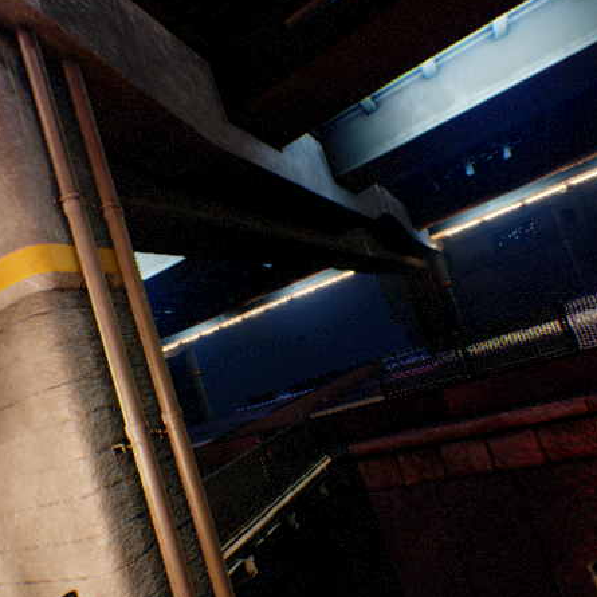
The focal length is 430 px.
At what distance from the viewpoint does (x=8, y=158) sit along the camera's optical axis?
473 centimetres

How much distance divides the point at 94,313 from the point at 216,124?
449cm

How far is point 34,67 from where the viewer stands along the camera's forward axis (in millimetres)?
5098

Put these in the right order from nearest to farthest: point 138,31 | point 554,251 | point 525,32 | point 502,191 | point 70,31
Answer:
point 70,31 → point 138,31 → point 525,32 → point 502,191 → point 554,251

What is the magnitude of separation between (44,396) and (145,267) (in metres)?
12.9

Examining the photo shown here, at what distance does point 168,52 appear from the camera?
7272 mm

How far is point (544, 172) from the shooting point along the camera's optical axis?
21.0m

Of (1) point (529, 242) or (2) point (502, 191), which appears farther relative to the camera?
(1) point (529, 242)

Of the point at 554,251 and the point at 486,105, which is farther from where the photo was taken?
the point at 554,251

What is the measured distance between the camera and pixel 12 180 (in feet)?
15.4

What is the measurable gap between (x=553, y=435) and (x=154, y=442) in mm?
9533

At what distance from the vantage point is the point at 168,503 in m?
4.47

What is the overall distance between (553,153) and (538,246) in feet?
69.7

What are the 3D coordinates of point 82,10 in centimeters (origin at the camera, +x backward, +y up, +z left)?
(-573, 376, 283)

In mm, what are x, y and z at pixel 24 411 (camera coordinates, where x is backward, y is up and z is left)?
(-4648, -1250, 3015)

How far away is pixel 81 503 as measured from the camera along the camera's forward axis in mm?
4311

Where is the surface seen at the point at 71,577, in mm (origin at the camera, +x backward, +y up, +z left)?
(-4376, -2940, 2384)

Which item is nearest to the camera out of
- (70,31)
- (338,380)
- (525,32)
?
(70,31)

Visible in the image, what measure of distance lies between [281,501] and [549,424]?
22.0 feet

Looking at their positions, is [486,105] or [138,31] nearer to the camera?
[138,31]

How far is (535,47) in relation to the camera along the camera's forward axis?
35.4 ft

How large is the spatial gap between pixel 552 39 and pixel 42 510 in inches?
540

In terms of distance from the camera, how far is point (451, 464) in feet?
37.1
